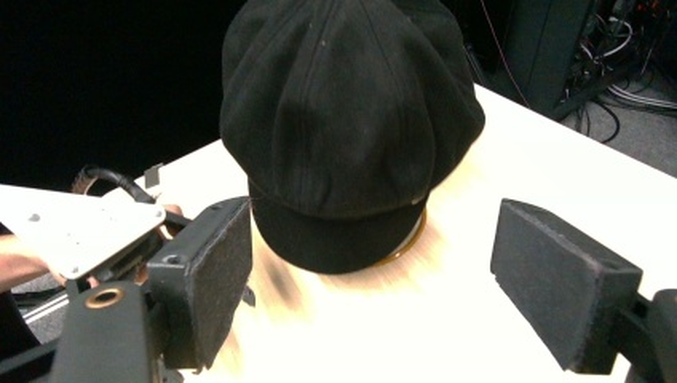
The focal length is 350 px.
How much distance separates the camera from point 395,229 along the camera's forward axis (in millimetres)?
301

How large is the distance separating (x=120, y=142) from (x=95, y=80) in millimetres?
201

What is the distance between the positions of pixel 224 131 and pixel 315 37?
0.100 m

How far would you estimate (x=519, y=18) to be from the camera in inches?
48.93

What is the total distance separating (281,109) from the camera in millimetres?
224

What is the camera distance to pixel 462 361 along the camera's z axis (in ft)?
0.965

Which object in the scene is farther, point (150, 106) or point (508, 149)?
point (150, 106)

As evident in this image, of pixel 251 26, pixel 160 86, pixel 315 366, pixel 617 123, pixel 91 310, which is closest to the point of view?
pixel 91 310

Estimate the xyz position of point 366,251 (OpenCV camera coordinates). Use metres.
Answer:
(0.025, 0.053, 0.305)

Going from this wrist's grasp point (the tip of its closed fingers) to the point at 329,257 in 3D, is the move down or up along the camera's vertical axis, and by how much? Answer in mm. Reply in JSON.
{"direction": "down", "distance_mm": 52}

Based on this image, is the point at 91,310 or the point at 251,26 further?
the point at 251,26

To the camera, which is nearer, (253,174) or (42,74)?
(253,174)

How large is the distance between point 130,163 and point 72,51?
1.204 ft

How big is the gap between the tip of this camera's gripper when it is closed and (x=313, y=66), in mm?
134

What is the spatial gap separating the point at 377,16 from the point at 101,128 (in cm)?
109.7

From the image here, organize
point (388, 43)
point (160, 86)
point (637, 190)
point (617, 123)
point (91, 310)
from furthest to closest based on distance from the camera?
1. point (617, 123)
2. point (160, 86)
3. point (637, 190)
4. point (388, 43)
5. point (91, 310)

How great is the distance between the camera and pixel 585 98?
1.371 meters

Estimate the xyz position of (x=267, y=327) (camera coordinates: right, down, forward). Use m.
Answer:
(-0.070, 0.136, 0.343)

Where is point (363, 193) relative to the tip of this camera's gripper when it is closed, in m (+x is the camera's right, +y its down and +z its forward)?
(0.009, -0.005, 0.128)

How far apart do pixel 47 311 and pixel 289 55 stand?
1357 millimetres

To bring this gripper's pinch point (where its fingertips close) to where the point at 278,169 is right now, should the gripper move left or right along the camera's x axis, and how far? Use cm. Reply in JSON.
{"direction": "left", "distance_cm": 5.0}

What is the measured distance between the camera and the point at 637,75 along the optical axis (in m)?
1.503

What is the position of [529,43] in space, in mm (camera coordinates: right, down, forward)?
(701, -540, 1262)

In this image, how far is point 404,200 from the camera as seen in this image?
10.02 inches

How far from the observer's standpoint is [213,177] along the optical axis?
512 millimetres

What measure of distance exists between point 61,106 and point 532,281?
3.960ft

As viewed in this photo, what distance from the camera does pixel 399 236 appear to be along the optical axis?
0.308 meters
